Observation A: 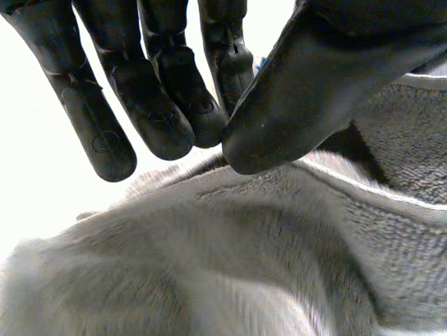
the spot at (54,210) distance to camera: 0.511 m
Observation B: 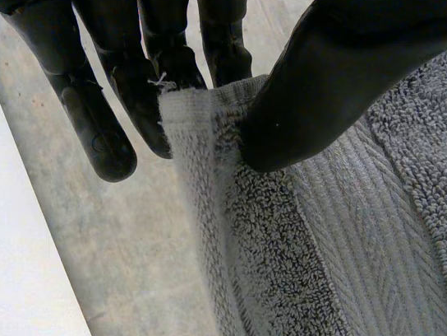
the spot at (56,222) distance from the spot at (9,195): 0.104 m
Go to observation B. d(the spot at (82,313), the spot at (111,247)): 0.129 m
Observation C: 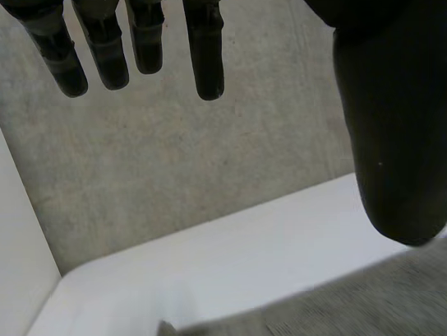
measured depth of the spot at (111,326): 0.362 m
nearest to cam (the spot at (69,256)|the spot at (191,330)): the spot at (191,330)
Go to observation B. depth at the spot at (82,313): 0.573 m
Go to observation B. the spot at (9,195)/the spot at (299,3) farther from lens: the spot at (299,3)
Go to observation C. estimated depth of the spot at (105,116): 0.571 m
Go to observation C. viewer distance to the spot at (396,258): 0.352 m
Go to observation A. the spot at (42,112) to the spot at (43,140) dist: 0.057 m
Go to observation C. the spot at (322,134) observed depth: 0.660 m
